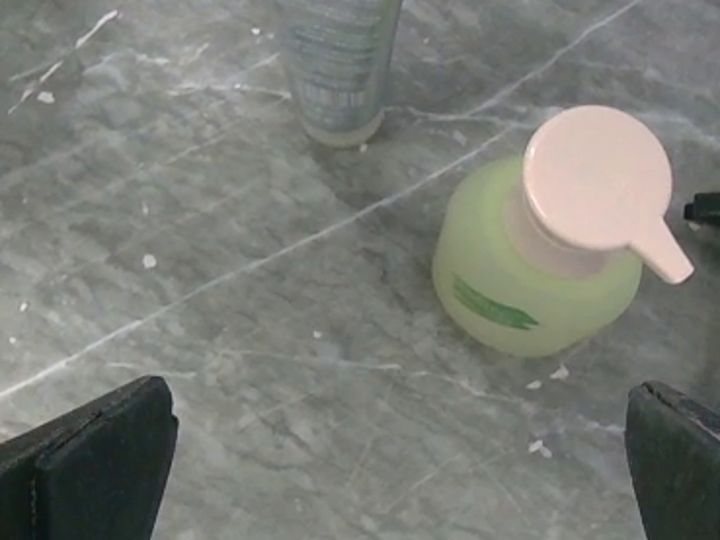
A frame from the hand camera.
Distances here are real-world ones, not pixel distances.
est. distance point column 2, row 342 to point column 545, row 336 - 27.8 centimeters.
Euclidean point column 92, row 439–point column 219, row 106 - 35.0 centimeters.
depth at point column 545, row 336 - 33.1 centimeters.
